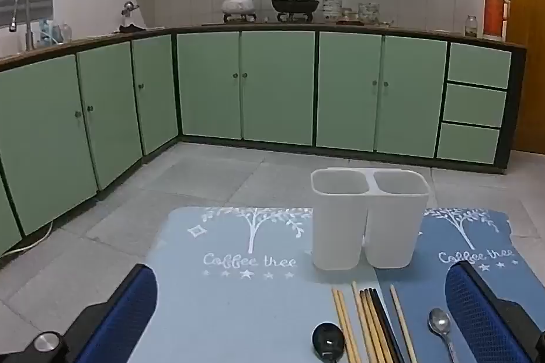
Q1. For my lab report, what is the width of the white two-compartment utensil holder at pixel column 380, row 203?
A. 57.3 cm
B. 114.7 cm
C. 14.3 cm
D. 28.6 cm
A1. C. 14.3 cm

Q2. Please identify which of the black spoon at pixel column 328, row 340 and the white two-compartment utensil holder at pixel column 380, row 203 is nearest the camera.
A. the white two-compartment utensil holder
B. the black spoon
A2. B. the black spoon

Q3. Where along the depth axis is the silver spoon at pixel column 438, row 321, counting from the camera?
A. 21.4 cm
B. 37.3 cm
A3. B. 37.3 cm

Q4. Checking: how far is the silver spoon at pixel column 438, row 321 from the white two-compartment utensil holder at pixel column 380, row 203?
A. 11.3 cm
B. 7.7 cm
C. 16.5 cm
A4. C. 16.5 cm

